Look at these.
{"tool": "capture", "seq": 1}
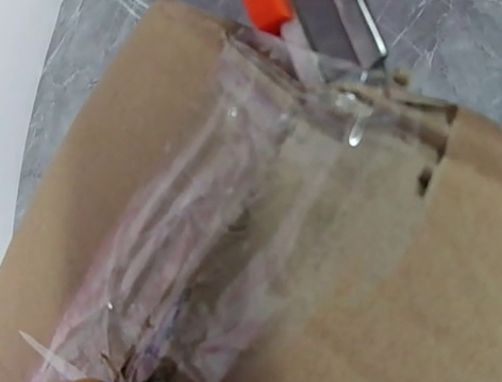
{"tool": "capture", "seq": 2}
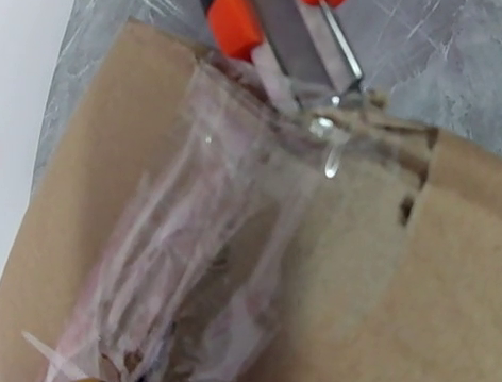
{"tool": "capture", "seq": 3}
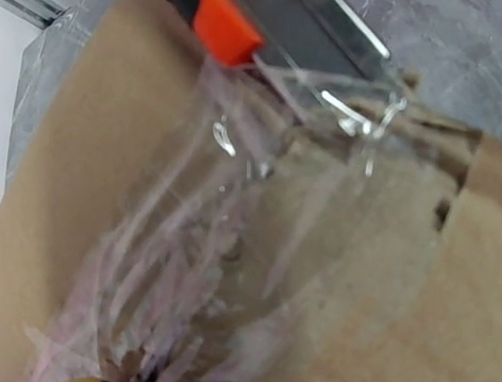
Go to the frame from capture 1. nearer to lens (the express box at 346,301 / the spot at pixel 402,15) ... The express box at 346,301.
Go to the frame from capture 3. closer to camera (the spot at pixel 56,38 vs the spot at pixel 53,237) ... The spot at pixel 53,237.
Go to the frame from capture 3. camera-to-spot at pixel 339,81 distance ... 74 mm.
